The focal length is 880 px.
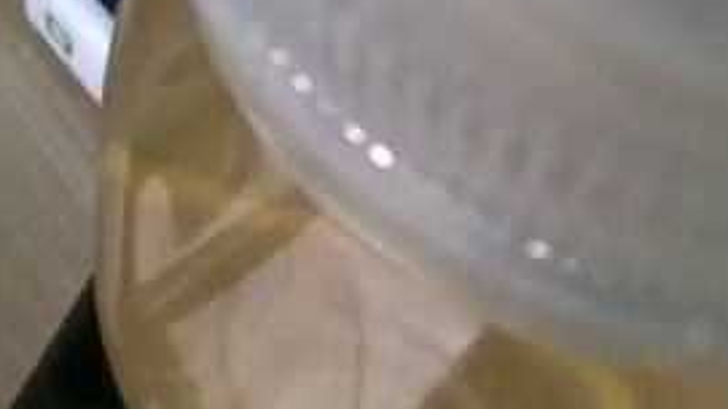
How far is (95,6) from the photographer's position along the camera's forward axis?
1.120 feet

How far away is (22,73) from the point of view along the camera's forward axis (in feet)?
1.263

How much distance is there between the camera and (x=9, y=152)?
0.376 metres

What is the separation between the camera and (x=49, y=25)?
36.9 cm
